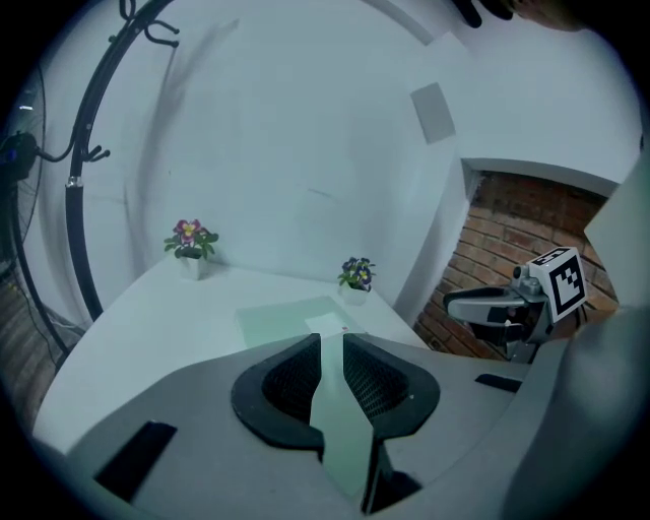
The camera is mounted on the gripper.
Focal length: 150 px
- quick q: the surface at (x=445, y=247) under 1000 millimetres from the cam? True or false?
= true
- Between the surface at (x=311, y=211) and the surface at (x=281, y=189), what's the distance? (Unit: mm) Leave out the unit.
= 117
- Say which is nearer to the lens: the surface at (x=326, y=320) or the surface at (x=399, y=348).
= surface at (x=399, y=348)
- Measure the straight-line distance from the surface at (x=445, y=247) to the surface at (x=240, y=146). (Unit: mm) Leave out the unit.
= 819
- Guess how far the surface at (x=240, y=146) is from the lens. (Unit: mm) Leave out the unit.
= 347
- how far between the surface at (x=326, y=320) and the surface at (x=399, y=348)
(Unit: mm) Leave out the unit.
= 261
